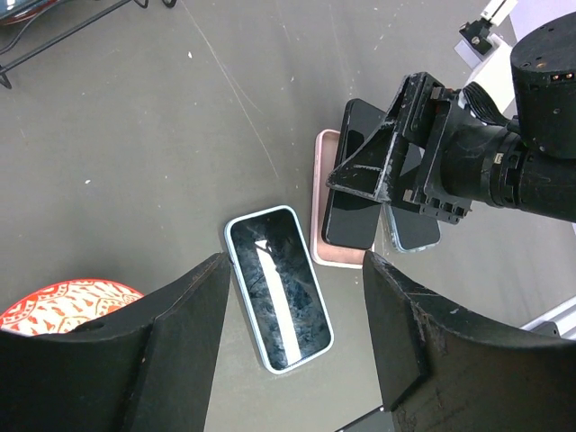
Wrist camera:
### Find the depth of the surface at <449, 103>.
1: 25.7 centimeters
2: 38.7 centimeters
1: 25.7 centimeters

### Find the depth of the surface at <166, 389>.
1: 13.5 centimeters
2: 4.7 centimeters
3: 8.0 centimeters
3: 8.0 centimeters

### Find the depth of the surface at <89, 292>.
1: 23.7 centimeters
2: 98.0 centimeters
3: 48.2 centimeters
1: 23.7 centimeters

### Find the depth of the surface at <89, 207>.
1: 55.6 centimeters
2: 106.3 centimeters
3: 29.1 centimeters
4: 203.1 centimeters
3: 29.1 centimeters

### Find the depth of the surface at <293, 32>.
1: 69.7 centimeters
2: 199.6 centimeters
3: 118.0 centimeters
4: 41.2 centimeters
4: 41.2 centimeters

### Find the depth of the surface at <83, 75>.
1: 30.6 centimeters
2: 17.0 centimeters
1: 30.6 centimeters

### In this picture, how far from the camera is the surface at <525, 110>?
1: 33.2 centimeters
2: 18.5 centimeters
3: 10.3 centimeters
2: 18.5 centimeters

